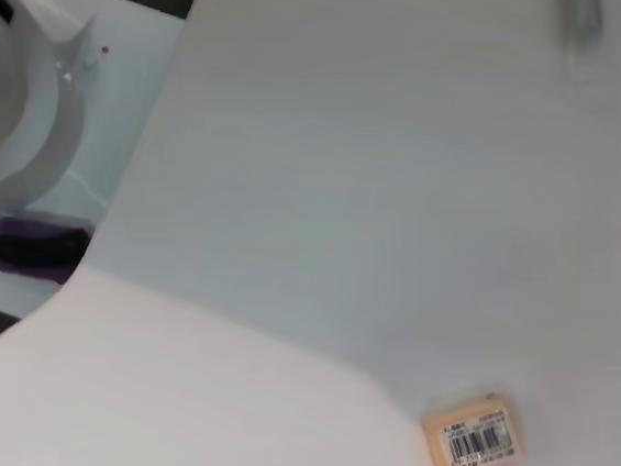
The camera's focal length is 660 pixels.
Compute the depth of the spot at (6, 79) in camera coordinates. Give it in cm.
I'd say 62.8 centimetres.

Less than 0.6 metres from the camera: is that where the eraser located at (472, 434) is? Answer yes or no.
yes

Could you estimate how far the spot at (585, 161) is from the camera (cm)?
Looks like 27.1 centimetres.

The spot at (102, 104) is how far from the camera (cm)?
The spot at (102, 104) sits about 74.8 centimetres away.

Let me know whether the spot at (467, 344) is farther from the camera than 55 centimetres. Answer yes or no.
no

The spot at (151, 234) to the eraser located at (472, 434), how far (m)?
Around 0.139 metres.

